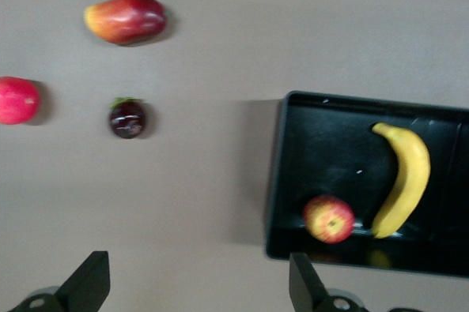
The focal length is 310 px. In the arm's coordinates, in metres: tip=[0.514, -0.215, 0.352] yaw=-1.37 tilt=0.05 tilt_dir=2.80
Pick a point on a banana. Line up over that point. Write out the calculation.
Banana: at (411, 152)
Where the gripper would land: (217, 162)
Offset right in the picture ≈ 0.303 m
Offset up in the picture ≈ 0.018 m
Picture right, in the arm's axes = (cos(yaw), sin(yaw)) = (cos(-1.37), sin(-1.37)) = (0.199, -0.980)
Picture up, in the arm's axes = (-sin(yaw), cos(yaw)) = (0.980, 0.199)
Move = offset right × picture right + offset up × picture up = 0.303 × (0.199, -0.980) + 0.018 × (0.980, 0.199) = (0.078, -0.293) m
New position = tip + move = (0.514, -0.215) + (0.078, -0.293) = (0.592, -0.508) m
Distance to move = √(0.078² + (-0.293)²) = 0.303 m
Lined up already (within 0.02 m)? 0.303 ≥ 0.02, so no
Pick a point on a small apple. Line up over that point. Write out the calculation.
Small apple: at (329, 217)
Where the gripper would land: (217, 162)
Offset right in the picture ≈ 0.171 m
Offset up in the picture ≈ -0.078 m
Picture right, in the arm's axes = (cos(yaw), sin(yaw)) = (cos(-1.37), sin(-1.37)) = (0.199, -0.980)
Picture up, in the arm's axes = (-sin(yaw), cos(yaw)) = (0.980, 0.199)
Move = offset right × picture right + offset up × picture up = 0.171 × (0.199, -0.980) + (-0.078) × (0.980, 0.199) = (-0.042, -0.183) m
New position = tip + move = (0.514, -0.215) + (-0.042, -0.183) = (0.472, -0.398) m
Distance to move = √((-0.042)² + (-0.183)²) = 0.188 m
Lined up already (within 0.02 m)? 0.188 ≥ 0.02, so no
